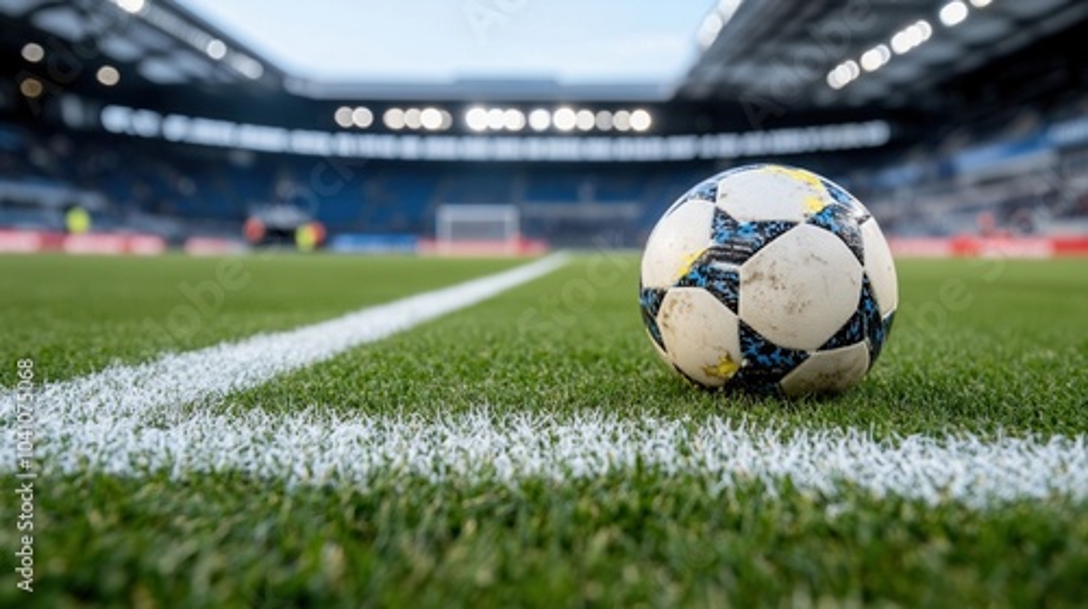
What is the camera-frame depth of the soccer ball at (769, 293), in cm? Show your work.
Edges: (639, 279), (898, 280)
Real size across the view ≈ 21.6 cm
Size in the image = √((898 − 639)² + (280 − 279)²) = 259 px
Focal length ≈ 690 px
Distance from the camera = focal length × real size ÷ size in the image = 690 × 21.6 ÷ 259 = 57.5 cm
